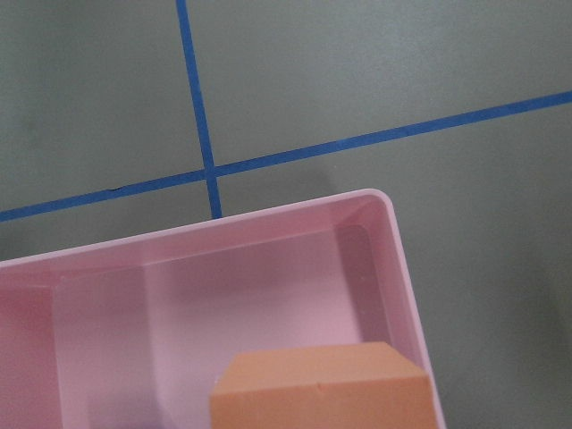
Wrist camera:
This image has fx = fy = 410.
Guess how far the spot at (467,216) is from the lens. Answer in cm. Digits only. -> 35.7
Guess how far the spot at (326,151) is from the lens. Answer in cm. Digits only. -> 38.0
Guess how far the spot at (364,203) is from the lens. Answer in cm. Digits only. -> 28.9
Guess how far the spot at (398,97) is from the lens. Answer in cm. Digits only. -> 37.8
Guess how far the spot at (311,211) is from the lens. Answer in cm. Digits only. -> 28.5
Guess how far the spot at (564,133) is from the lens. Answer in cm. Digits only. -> 35.4
